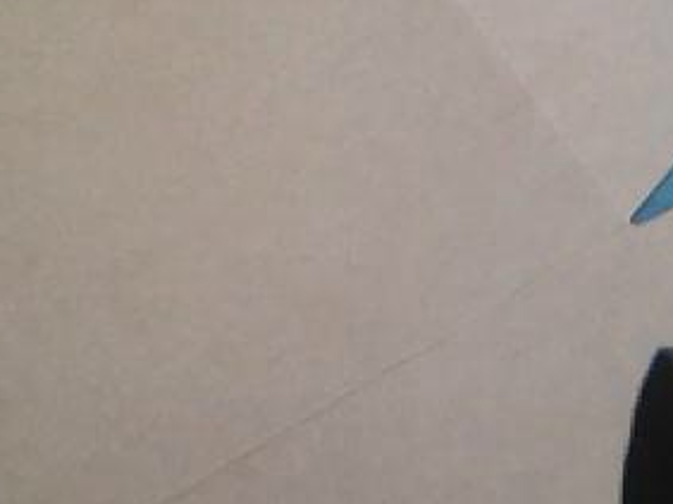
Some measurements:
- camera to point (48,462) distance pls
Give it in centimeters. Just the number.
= 30.4
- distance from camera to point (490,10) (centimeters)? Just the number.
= 36.2
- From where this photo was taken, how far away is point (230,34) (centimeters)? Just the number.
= 35.1
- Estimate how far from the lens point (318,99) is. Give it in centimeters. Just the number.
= 34.6
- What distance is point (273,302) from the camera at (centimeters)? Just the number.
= 32.4
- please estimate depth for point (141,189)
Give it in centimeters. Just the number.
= 33.1
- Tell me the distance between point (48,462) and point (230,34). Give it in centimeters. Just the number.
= 13.5
